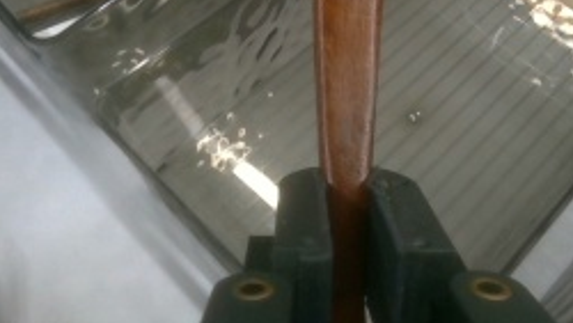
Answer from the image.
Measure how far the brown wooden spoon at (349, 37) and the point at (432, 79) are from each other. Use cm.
21.0 centimetres
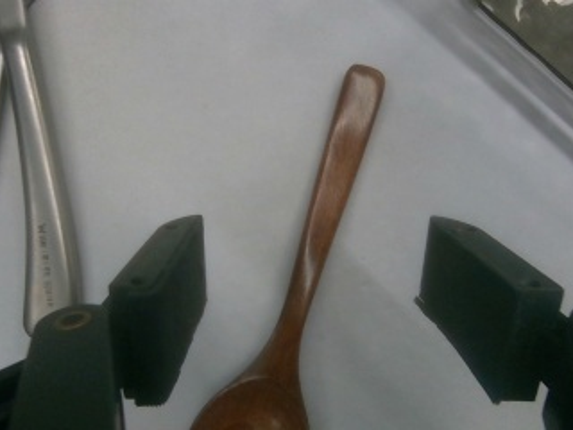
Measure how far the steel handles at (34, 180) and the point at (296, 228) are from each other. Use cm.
9.6 centimetres
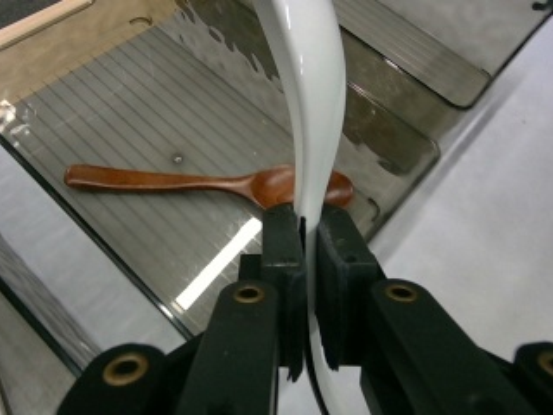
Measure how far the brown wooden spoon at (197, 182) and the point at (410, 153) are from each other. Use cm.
14.5 centimetres
